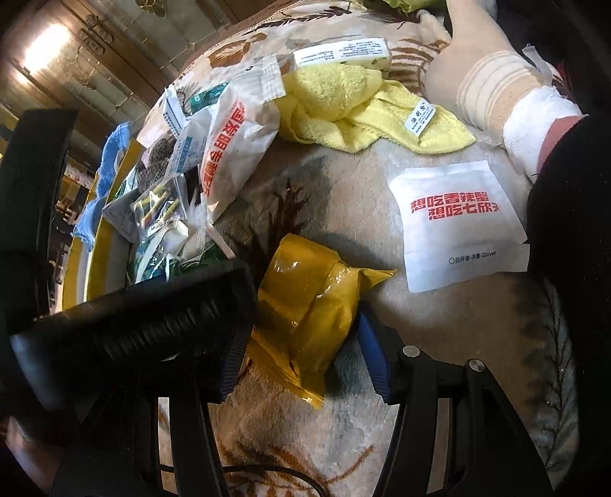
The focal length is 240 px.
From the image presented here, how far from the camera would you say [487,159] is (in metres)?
0.118

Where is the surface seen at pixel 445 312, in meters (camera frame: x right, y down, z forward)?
(0.073, 0.032, 0.102)

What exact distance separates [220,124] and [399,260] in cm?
13.8

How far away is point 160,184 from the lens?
17.7 cm

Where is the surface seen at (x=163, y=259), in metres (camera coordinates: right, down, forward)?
(-0.115, 0.008, 0.170)

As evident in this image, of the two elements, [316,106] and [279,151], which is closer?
[316,106]

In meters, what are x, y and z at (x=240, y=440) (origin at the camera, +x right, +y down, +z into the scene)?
(-0.042, 0.128, 0.115)

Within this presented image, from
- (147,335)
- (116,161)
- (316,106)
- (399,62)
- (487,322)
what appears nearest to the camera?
(147,335)

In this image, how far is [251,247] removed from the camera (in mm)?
156

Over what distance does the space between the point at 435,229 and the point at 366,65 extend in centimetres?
13.2

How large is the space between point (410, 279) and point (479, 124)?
0.464 ft

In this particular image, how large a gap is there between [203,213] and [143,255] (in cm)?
7.6

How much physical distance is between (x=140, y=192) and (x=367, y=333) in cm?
22.8

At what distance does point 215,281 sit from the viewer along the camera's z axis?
66mm

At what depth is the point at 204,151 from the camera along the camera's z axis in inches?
5.67

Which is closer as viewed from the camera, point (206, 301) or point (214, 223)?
point (206, 301)

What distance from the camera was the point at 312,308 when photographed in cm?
10.5

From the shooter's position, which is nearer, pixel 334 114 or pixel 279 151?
pixel 334 114

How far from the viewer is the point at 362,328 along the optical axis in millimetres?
102

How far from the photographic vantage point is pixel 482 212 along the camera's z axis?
0.100m

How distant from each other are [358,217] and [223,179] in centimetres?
9.5

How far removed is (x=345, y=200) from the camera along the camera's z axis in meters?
0.144

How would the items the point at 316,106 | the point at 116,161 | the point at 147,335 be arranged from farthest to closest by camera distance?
the point at 116,161 → the point at 316,106 → the point at 147,335
